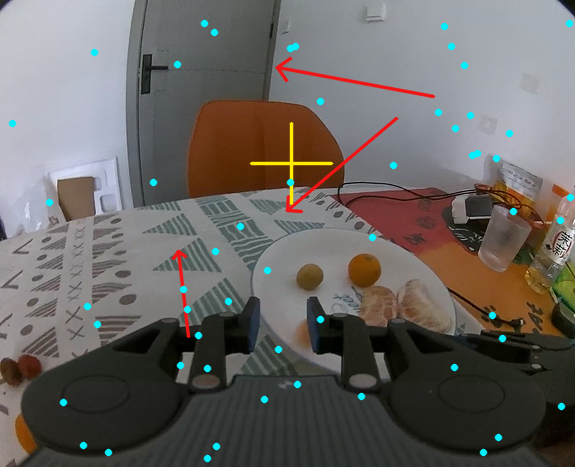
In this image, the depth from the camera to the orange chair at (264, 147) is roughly 73.5 centimeters.
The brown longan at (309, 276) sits 26.9 centimeters from the camera.
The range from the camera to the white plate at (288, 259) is 28.3 centimeters.
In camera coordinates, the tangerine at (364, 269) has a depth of 27.8 centimeters.
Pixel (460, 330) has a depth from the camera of 24.1 centimeters.
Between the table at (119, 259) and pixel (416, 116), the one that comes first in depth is the table at (119, 259).
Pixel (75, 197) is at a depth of 117.2 centimeters.
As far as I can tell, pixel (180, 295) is 24.9 centimeters from the camera.
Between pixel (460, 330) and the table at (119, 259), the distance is 40.4 centimeters.
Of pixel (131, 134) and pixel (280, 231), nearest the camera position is pixel (280, 231).
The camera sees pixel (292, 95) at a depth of 135.4 centimeters.
